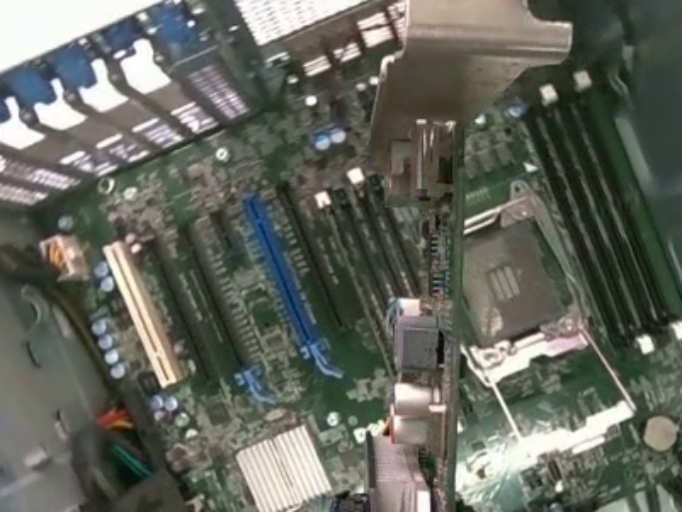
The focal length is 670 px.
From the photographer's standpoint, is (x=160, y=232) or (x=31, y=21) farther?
(x=160, y=232)

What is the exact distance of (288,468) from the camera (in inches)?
14.79

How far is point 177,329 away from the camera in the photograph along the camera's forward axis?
0.390 metres

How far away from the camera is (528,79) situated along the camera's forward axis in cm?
38.3

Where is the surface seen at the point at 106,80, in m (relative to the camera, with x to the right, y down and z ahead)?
(-0.097, -0.072, 0.287)

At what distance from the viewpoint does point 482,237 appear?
0.380m

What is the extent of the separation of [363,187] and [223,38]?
119 millimetres

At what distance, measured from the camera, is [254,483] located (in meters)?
0.378

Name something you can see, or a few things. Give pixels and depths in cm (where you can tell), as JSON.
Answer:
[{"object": "motherboard", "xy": [216, 395], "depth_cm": 38.7}, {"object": "processor socket", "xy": [517, 267], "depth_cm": 37.8}, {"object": "gpu", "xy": [441, 291]}, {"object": "bracket", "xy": [482, 38], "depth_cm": 9.7}]

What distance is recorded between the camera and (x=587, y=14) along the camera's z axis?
362mm

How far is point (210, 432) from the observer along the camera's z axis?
0.386 metres

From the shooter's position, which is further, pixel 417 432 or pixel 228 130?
pixel 228 130

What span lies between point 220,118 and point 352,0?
9.3 centimetres

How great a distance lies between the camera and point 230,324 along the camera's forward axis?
38.8cm

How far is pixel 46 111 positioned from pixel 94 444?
0.158 meters

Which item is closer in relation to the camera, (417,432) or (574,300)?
(417,432)

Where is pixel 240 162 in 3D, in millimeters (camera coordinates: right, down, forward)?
(-57, -53, 393)

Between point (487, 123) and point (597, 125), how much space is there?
0.062 meters
